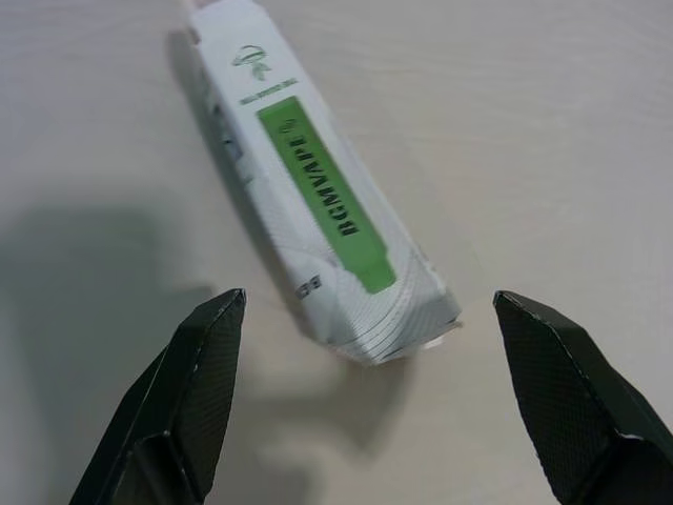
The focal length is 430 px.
Input: Need depth of the white-green box at <317, 179> from the camera.
Output: ~14.4 centimeters
Input: What is the distance between the camera and the spot at pixel <547, 452>?
Output: ~8.2 centimeters
Input: Taking 10 centimeters as the threshold, is the spot at pixel <303, 74> beyond it from the camera? Reply YES or NO.
Output: YES
